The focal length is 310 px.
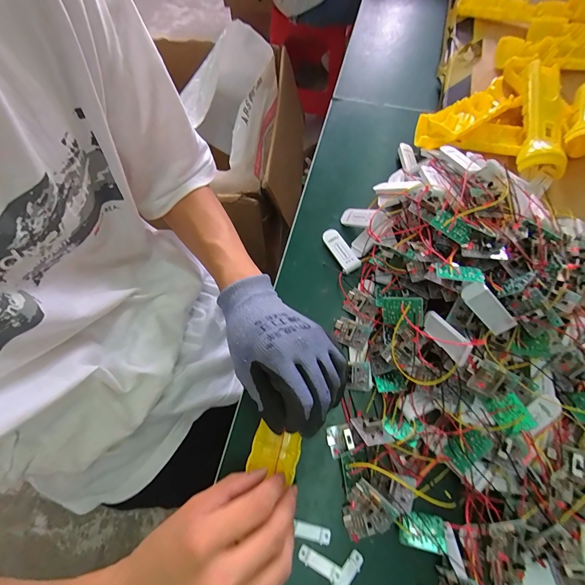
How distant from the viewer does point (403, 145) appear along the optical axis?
42.0 centimetres

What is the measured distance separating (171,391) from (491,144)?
492 mm

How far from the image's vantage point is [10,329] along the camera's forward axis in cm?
22.9

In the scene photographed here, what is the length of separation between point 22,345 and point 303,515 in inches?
10.76

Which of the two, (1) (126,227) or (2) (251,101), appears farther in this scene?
(2) (251,101)

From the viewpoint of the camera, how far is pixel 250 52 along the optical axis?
2.676 ft

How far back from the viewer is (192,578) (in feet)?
0.594

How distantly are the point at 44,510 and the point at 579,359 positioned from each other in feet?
4.280

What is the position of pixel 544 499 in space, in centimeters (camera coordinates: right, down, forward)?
(19.1, 15.7, 23.8)

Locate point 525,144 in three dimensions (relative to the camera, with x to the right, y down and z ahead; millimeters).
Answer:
(271, -172, 365)

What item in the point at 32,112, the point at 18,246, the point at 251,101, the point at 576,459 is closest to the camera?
the point at 32,112

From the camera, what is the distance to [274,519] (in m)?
0.221

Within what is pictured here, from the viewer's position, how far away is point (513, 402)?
261 millimetres

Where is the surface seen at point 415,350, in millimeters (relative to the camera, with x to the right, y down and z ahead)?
(111, 52, 282)

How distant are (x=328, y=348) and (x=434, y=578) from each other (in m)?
0.196

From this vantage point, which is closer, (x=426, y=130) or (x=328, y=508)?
(x=328, y=508)

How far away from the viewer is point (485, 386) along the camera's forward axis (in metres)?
0.244

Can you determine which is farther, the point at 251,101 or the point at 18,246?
the point at 251,101

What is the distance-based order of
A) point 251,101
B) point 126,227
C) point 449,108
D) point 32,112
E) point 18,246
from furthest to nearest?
point 251,101 > point 449,108 > point 126,227 > point 18,246 > point 32,112

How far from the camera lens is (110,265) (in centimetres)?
35.7

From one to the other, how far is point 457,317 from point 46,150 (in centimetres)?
34.0

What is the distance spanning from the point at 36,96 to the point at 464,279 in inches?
12.94

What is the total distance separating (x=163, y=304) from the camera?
38.6cm
